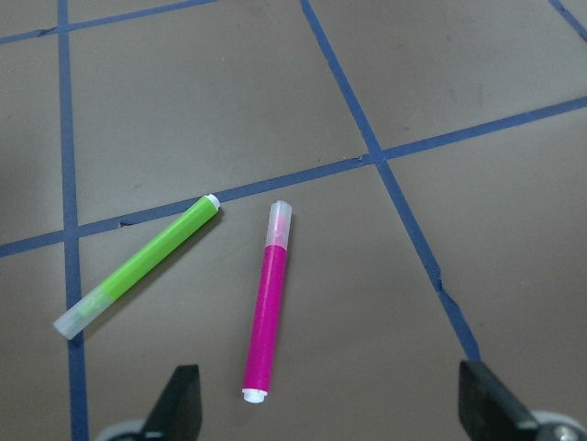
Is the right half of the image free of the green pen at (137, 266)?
yes
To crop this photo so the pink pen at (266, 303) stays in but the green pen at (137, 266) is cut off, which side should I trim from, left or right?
left
